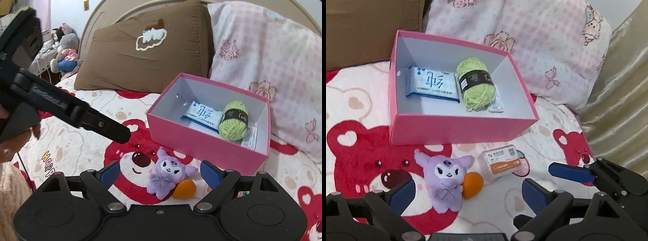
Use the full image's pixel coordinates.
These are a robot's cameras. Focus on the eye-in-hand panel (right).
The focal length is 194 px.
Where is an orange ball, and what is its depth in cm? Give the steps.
Pixel: (473, 182)
Edge pixels: (473, 171), (473, 197)
Span in pixels = 197 − 171 = 26 px
Actual span ≈ 5.2 cm
Depth = focal length × actual span / span in pixels = 194 × 5.2 / 26 = 38.8 cm
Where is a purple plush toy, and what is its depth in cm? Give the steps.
Pixel: (446, 180)
Edge pixels: (438, 213), (444, 156)
Span in pixels = √((444 − 438)² + (213 − 156)²) = 57 px
Actual span ≈ 11.2 cm
Depth = focal length × actual span / span in pixels = 194 × 11.2 / 57 = 38.1 cm
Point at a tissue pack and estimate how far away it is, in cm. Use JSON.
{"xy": [433, 86], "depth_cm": 45.3}
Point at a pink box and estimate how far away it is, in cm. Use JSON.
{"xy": [460, 129], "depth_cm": 37.3}
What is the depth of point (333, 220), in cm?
6.5
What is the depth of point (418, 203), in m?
0.345
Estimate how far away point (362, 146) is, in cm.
34.4
